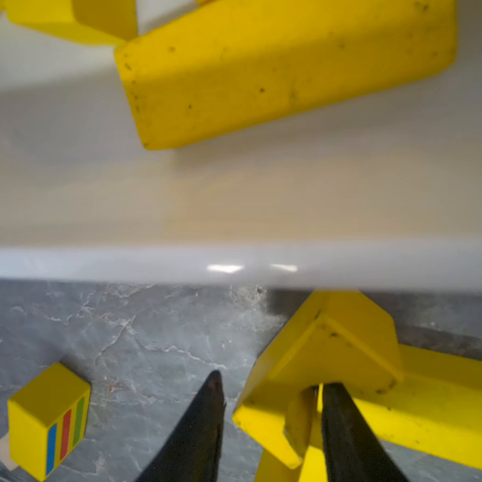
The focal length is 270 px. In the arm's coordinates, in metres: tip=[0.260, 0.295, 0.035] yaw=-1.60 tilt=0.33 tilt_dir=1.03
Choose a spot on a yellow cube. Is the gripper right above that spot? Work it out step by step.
Yellow cube: pixel (49, 405)
Going straight down, the gripper lands at: (270, 389)
Error right in the picture ≈ -0.132 m
Error up in the picture ≈ -0.057 m
Picture right, in the arm's axes = (cos(yaw), sin(yaw)) = (cos(-1.60), sin(-1.60)) = (-0.029, -1.000)
Picture up, in the arm's axes = (-sin(yaw), cos(yaw)) = (1.000, -0.029)
Move = error right × picture right + error up × picture up = -0.132 × (-0.029, -1.000) + (-0.057) × (1.000, -0.029) = (-0.053, 0.134) m
Goal = tip + move = (0.260, 0.295) + (-0.053, 0.134) = (0.207, 0.429) m
Distance to move = √((-0.053)² + 0.134²) = 0.144 m
Lined up (within 0.02 m)? 0.144 ≥ 0.02, so no
